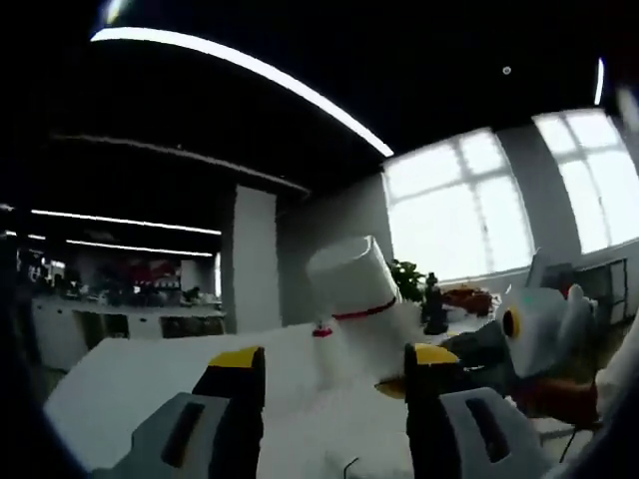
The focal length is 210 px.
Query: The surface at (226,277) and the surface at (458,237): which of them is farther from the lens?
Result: The surface at (226,277) is more distant.
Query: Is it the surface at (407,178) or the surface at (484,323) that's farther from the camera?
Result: The surface at (407,178), I'd say.
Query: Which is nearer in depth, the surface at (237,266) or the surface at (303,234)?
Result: The surface at (237,266) sits closer.
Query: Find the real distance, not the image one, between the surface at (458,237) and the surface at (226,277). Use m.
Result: That's roughly 3.14 meters.
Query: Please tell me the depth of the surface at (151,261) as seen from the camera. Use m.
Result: Roughly 3.28 meters from the viewpoint.
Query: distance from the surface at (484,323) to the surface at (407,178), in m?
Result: I get 2.16 meters.
